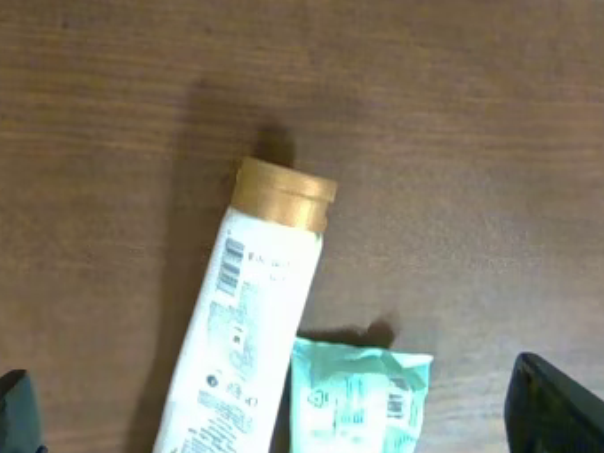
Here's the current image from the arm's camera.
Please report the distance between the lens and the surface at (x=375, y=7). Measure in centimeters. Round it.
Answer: 31 centimeters
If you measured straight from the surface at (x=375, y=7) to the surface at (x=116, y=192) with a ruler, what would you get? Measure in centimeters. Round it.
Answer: 17 centimeters
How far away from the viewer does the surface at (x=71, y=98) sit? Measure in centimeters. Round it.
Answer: 27 centimeters
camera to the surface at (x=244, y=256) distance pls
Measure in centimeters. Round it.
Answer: 26 centimeters
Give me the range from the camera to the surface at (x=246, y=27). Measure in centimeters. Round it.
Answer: 29 centimeters
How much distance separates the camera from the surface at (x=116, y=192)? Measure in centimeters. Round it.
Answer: 28 centimeters
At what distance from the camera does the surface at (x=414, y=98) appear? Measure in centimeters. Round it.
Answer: 32 centimeters
